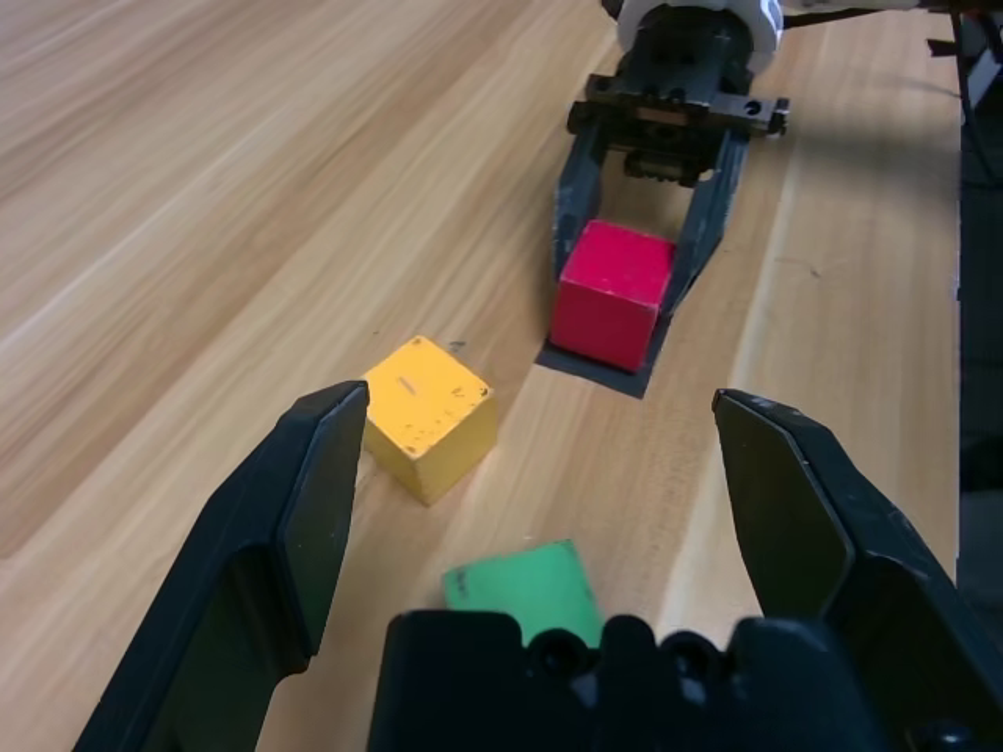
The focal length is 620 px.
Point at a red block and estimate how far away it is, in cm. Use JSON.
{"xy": [615, 278], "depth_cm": 24.0}
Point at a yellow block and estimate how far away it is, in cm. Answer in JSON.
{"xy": [433, 414], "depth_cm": 20.9}
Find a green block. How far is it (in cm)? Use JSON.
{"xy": [538, 586], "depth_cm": 17.2}
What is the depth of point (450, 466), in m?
0.222
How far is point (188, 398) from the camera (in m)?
0.259
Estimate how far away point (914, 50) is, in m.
0.432
